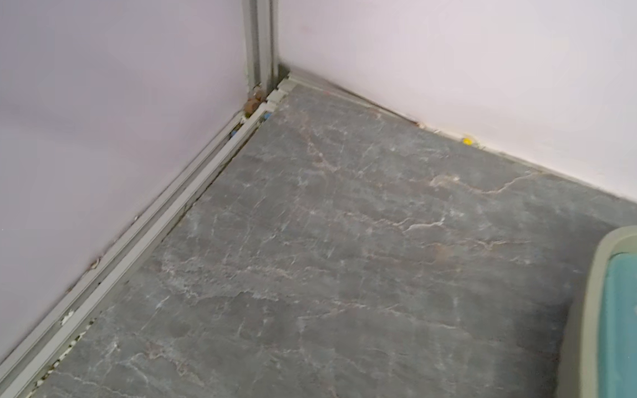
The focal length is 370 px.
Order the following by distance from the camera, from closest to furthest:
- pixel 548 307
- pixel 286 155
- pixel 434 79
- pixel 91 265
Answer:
pixel 548 307 < pixel 91 265 < pixel 286 155 < pixel 434 79

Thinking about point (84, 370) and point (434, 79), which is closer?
point (84, 370)

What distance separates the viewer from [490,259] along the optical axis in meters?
0.33

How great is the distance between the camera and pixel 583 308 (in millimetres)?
230

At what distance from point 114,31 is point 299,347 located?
0.26 metres

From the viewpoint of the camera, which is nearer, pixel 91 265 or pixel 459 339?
pixel 459 339

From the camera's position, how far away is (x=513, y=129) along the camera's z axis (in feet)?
1.41

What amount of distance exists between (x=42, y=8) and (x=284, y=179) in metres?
0.21

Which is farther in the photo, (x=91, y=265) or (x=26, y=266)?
(x=91, y=265)

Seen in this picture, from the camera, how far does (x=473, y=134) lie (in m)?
0.45

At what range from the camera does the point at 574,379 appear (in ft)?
0.68

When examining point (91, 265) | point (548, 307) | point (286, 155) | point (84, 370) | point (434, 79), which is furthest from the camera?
point (434, 79)

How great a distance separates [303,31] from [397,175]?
20.6cm

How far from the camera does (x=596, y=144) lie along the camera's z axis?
0.40m

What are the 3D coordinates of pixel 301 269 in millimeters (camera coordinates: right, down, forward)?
(-14, 56, 308)

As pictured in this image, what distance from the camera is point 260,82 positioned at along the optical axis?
0.51 meters

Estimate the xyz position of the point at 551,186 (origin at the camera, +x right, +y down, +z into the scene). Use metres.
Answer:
(0.247, -0.011, 0.395)

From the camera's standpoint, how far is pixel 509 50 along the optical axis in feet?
1.27

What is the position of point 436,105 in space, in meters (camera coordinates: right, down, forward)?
(0.139, -0.101, 0.449)

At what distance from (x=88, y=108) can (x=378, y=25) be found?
29.6 cm

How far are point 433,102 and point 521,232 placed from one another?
0.579 feet

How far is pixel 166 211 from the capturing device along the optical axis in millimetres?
350

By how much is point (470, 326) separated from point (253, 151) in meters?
0.26
